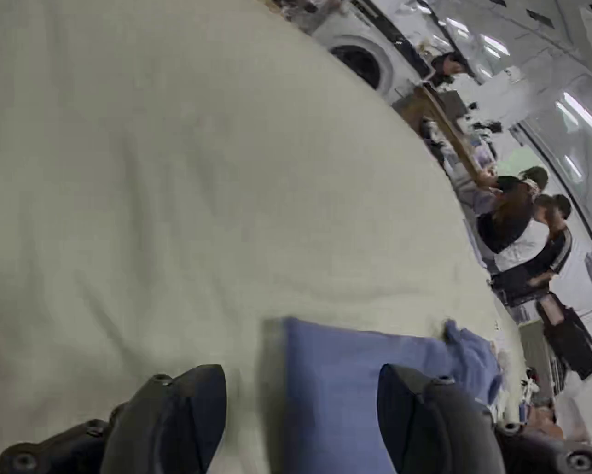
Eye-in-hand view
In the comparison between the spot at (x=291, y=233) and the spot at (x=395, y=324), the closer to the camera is the spot at (x=291, y=233).
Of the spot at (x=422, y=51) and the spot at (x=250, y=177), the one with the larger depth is the spot at (x=422, y=51).
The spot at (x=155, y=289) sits 0.118 m from the camera.
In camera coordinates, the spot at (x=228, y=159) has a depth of 0.192 m.
